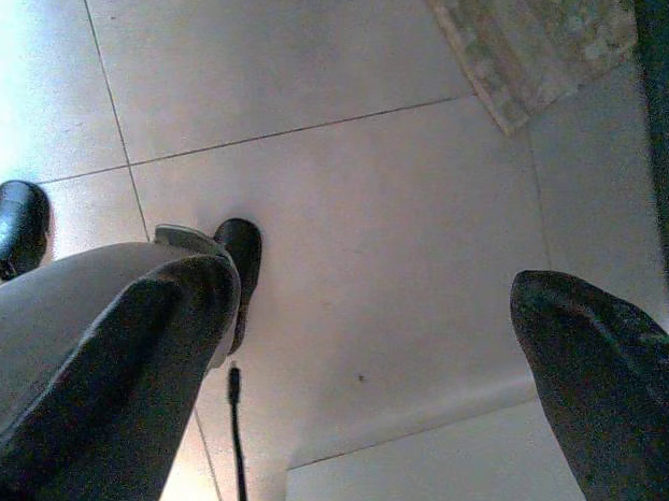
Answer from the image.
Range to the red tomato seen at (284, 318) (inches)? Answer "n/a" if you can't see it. n/a
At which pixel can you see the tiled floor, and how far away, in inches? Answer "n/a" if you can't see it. (347, 186), 24.4 in
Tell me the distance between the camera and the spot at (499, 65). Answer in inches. around 24.5 in
